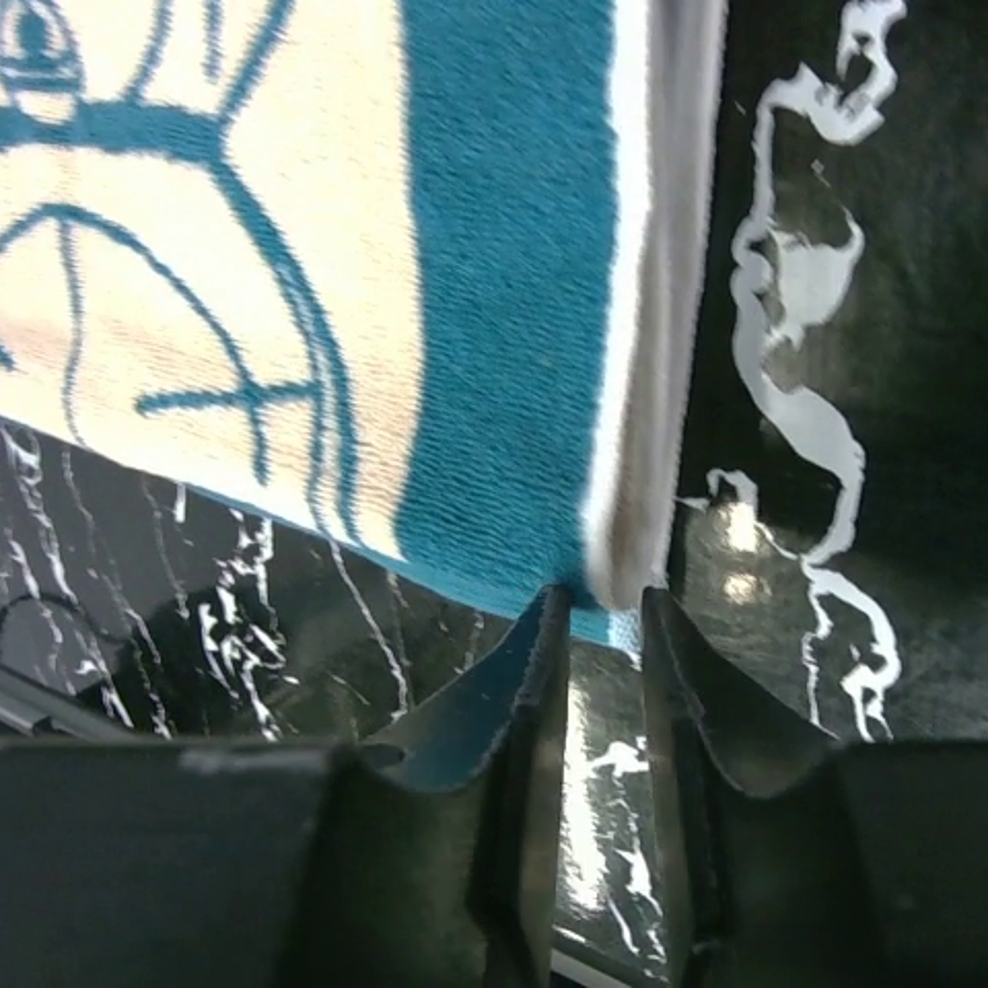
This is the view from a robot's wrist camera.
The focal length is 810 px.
To reach the towel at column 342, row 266, the hand has to go left.
The fingertips would draw level with the towel after a forward move of 6 centimeters.
